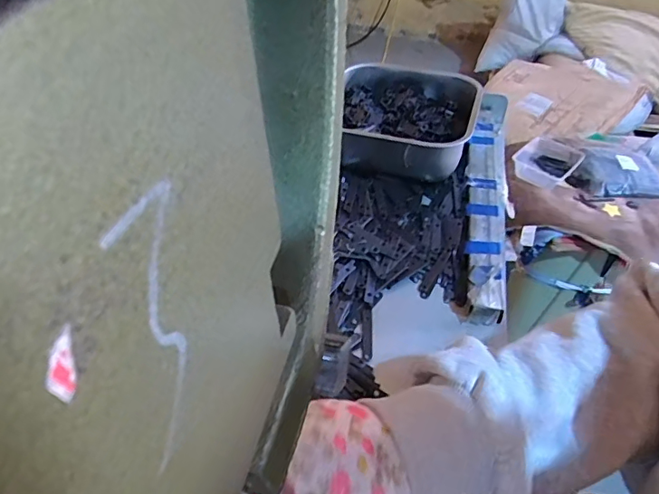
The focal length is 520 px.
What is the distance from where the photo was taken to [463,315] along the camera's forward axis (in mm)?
453

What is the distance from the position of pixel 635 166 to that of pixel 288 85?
1.10m

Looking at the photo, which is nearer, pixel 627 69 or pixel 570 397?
pixel 570 397

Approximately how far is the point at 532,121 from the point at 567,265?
1.06m

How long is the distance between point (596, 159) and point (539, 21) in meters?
1.54

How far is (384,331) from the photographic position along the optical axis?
0.45 m

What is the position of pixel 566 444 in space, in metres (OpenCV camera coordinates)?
(0.137, 0.114, 0.299)

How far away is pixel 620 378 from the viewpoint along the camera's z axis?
12.04 inches

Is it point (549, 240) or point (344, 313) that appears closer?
point (344, 313)

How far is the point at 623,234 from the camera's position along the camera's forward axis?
94.4 centimetres

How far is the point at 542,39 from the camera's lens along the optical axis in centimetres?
232.3

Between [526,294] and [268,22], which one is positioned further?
[526,294]

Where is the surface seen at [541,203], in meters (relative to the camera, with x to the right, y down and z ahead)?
(0.422, -0.087, 1.027)

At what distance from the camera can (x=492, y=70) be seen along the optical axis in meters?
2.39

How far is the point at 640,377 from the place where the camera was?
30.4cm

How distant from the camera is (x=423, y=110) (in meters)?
0.62

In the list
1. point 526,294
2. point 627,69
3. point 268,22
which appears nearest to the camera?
point 268,22

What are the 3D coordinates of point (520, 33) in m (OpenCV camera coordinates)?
(0.846, -0.940, 2.282)

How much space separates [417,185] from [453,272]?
0.14 meters

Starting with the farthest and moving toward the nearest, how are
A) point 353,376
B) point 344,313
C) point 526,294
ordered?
point 526,294
point 344,313
point 353,376

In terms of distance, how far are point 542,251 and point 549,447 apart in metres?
0.77

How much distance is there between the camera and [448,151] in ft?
1.77

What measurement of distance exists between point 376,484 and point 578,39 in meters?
2.33
